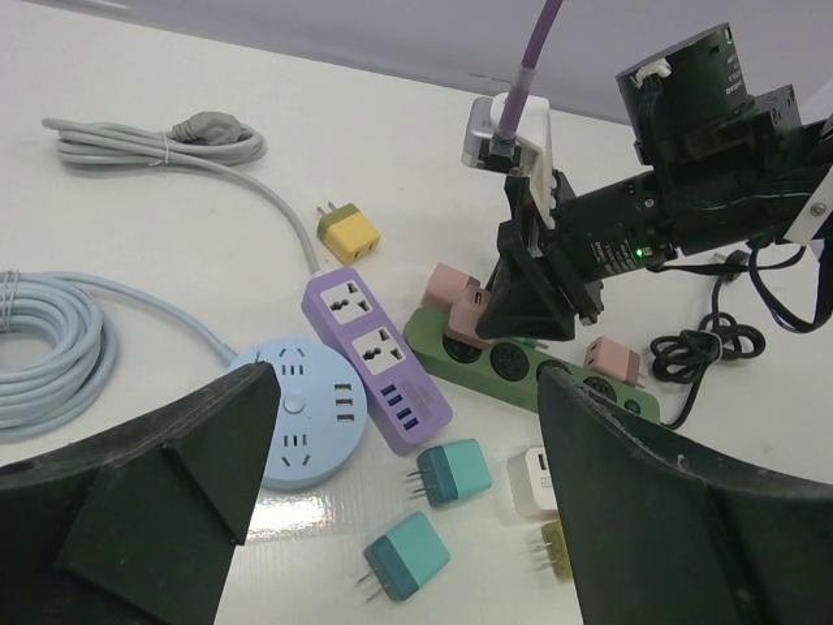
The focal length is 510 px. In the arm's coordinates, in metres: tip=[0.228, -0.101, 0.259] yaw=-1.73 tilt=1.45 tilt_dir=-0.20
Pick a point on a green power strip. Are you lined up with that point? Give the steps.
Green power strip: pixel (501, 371)
Going straight down, the gripper lands at: (301, 519)
Gap right in the image ≈ 0.149 m
Gap up in the image ≈ 0.125 m
Image right, in the arm's axes = (cos(yaw), sin(yaw)) = (cos(-1.73), sin(-1.73)) = (-0.159, -0.987)
Image up, in the arm's axes = (-sin(yaw), cos(yaw)) = (0.987, -0.159)
Move = gap right * image right + gap up * image up = 0.149 * (-0.159, -0.987) + 0.125 * (0.987, -0.159) = (0.100, -0.167) m
Goal = tip + move = (0.228, -0.101) + (0.100, -0.167) = (0.328, -0.268) m
Length of the move = sqrt(0.100^2 + (-0.167)^2) = 0.195 m
Lined up (within 0.02 m)? 0.195 >= 0.02, so no
